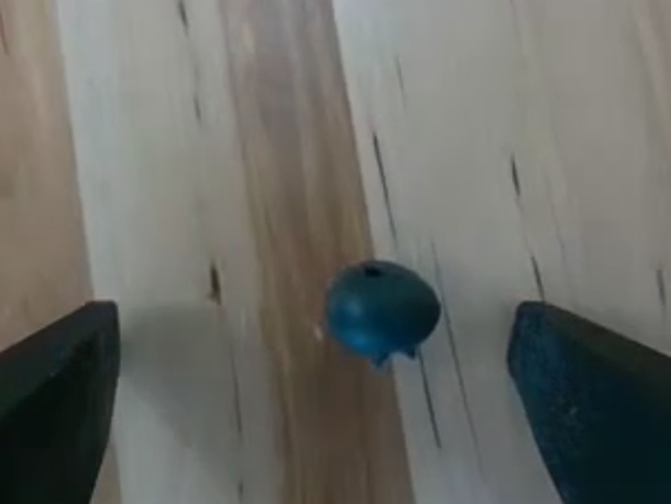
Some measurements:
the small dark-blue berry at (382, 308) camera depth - 10.3 centimetres
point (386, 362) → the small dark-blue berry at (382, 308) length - 1.4 centimetres
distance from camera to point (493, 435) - 11.4 centimetres
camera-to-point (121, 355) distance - 11.1 centimetres
